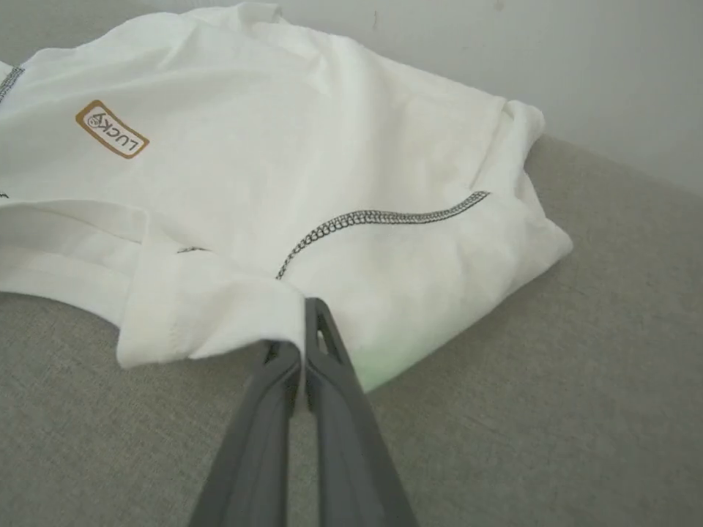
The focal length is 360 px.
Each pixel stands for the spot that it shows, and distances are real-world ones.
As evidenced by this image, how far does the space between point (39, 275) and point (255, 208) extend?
0.11 metres

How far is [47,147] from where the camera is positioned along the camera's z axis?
0.18m

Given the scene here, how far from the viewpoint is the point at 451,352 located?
7.12 inches

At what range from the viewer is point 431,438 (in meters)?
0.16

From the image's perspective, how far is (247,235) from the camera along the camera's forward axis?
0.18m

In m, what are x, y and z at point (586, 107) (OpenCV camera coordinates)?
(0.243, -0.163, 0.401)

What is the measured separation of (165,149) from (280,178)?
76 mm

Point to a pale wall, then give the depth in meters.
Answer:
(571, 74), 0.383 meters

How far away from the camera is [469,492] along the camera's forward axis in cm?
15.0

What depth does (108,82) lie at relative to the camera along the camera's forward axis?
0.22 metres

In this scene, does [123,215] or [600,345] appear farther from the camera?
[600,345]

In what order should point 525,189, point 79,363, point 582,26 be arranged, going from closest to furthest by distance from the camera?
point 79,363 → point 525,189 → point 582,26

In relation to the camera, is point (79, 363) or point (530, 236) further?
point (530, 236)

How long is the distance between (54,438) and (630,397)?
0.26m

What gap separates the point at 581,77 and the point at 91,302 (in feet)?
1.52

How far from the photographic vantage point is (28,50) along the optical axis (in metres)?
0.28

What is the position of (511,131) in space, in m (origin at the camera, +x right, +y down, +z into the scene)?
(0.106, -0.088, 0.255)

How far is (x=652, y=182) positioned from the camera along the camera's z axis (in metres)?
0.31
